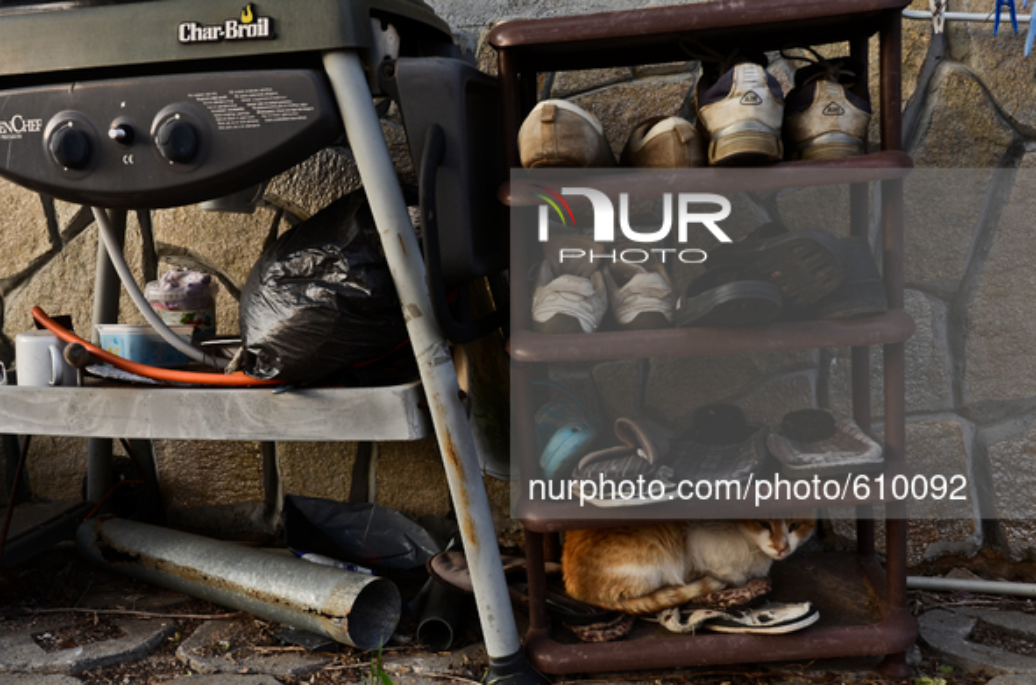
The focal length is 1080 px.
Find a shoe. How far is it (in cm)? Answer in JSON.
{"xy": [744, 619], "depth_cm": 121.4}
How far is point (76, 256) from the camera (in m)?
1.727
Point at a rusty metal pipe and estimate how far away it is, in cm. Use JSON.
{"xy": [248, 579], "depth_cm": 136.7}
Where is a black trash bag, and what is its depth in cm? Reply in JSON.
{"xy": [321, 298], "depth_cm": 122.7}
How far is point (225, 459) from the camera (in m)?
1.698
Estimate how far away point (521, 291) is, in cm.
122.3
